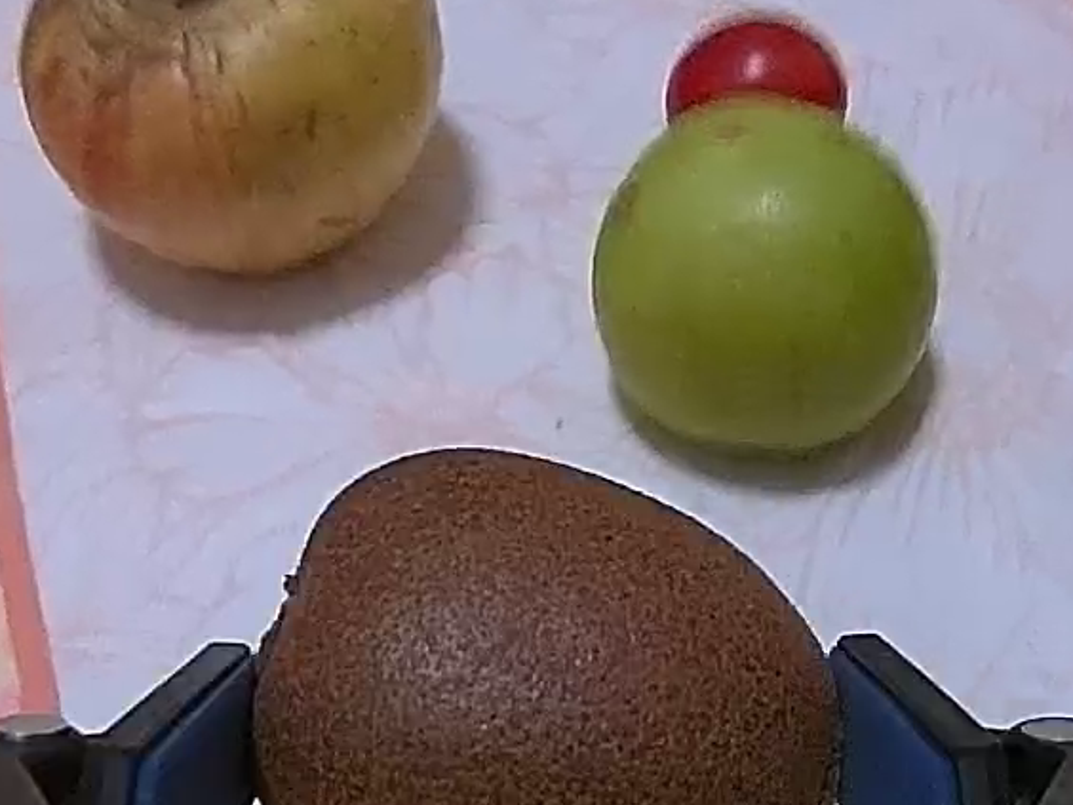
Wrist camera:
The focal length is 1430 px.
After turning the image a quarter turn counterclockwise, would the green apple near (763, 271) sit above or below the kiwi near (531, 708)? above
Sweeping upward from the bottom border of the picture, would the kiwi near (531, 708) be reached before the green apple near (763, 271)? yes
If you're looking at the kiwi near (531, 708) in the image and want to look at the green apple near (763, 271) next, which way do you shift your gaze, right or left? right
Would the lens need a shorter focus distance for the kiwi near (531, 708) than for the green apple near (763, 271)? yes
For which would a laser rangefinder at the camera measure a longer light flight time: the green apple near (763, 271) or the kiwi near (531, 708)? the green apple
